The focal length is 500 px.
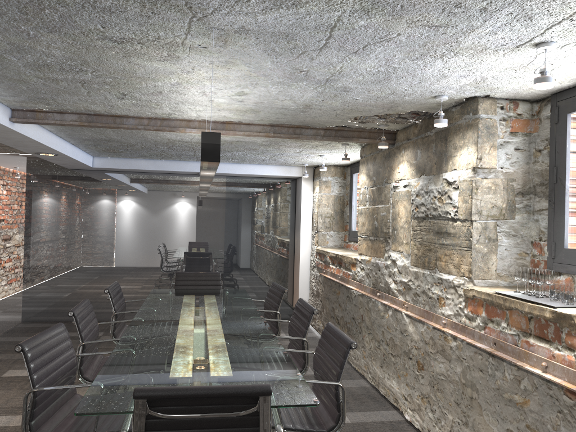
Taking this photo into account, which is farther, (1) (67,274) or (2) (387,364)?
(1) (67,274)

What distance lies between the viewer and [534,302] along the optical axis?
231cm

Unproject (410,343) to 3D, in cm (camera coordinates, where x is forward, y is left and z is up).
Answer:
(360, -89, -92)

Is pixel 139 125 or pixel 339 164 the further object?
pixel 339 164

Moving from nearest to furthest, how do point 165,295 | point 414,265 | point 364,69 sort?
point 364,69 → point 414,265 → point 165,295

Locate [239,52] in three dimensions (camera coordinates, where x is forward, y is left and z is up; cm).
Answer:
(219, 21, 72)

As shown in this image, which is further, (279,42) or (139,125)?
(139,125)

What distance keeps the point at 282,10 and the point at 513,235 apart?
1940 millimetres

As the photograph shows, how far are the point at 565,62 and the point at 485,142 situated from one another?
670 mm

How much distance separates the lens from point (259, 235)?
23.1ft

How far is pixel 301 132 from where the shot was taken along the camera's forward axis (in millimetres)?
3905

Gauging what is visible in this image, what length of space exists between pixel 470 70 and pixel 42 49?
6.43 feet

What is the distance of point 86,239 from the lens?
261 inches

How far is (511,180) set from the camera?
2.86 metres

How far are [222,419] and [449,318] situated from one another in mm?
1724

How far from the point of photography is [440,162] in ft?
10.6

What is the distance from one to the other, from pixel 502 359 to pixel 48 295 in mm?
5867

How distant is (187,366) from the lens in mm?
2372

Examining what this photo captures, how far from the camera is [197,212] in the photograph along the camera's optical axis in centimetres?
690

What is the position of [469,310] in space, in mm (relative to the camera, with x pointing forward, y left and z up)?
(2797, -1017, -528)

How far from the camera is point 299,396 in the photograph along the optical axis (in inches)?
79.0

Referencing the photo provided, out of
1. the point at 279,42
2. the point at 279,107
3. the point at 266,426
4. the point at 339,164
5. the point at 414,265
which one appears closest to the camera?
the point at 266,426

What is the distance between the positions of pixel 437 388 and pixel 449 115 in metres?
1.72
